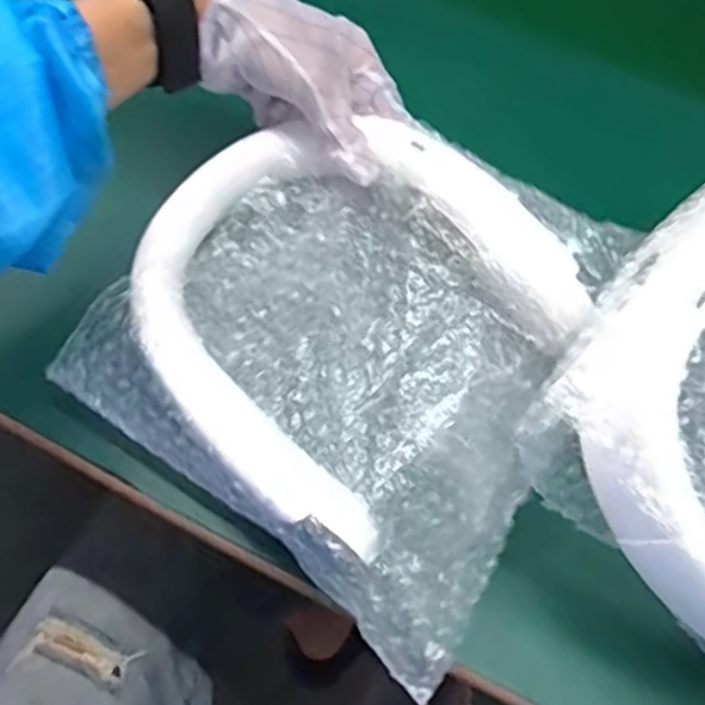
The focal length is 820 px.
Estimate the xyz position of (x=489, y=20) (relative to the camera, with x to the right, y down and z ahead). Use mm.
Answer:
(102, -247, 597)

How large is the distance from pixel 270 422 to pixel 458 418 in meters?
0.082

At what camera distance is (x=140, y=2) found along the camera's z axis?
35.1 centimetres

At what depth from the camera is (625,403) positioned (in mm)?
294

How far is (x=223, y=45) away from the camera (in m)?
0.384

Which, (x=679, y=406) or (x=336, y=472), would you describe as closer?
(x=679, y=406)

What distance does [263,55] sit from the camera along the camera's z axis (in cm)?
38.1

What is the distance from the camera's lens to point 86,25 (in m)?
0.333

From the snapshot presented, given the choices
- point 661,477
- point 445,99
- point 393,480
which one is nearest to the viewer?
point 661,477

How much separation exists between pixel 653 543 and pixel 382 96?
25.8cm

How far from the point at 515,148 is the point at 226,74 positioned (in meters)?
0.286

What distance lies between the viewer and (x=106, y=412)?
381mm

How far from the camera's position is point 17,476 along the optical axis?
1.069 meters

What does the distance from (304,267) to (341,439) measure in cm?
10.0

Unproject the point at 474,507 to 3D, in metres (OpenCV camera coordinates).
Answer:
(0.053, 0.068, 0.368)

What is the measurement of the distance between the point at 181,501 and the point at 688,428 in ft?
0.745

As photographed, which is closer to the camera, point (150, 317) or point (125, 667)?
point (150, 317)

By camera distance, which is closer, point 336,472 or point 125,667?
point 336,472

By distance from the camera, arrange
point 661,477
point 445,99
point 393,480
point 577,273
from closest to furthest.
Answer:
point 661,477 → point 393,480 → point 577,273 → point 445,99

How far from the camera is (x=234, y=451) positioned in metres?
0.355

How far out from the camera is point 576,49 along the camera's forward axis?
588 millimetres

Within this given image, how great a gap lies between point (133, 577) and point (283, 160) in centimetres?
34.7

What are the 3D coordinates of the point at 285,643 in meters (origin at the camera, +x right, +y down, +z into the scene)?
(-0.086, 0.370, 1.071)
